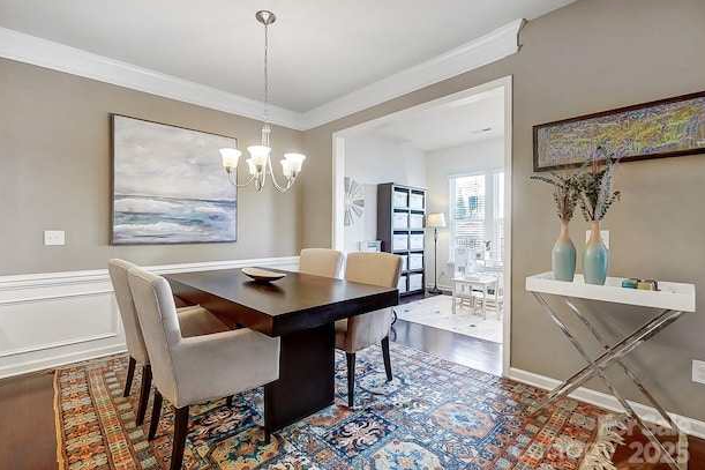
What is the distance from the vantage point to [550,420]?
6.81 feet

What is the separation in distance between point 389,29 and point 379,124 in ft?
3.82

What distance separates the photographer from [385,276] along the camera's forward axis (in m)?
2.55

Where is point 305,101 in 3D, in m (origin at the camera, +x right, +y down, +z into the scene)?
(-0.59, -1.65, 4.14)

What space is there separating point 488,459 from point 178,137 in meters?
3.80

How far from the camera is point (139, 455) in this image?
1703 mm

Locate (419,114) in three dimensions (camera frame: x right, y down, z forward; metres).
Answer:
(0.68, -1.21, 3.42)

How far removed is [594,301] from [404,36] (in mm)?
2447

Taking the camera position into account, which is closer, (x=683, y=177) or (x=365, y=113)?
(x=683, y=177)

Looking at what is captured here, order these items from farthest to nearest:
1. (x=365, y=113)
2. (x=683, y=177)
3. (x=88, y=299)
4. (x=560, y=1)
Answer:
(x=365, y=113) → (x=88, y=299) → (x=560, y=1) → (x=683, y=177)

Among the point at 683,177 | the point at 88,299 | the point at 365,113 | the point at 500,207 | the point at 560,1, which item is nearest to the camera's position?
the point at 683,177

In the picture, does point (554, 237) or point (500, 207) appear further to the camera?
point (500, 207)

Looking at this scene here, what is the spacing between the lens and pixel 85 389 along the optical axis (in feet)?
7.98

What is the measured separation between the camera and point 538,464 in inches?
66.3

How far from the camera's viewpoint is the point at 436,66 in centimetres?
314

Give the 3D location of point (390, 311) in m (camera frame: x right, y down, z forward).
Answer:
(0.28, 0.56, 2.48)

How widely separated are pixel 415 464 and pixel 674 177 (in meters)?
2.20

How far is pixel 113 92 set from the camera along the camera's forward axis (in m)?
3.17

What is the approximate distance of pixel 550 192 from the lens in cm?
246

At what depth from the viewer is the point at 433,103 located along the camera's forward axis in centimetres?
321

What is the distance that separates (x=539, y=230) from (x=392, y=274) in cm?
114

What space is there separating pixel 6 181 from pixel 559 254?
4099mm

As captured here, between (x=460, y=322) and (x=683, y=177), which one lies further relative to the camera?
(x=460, y=322)
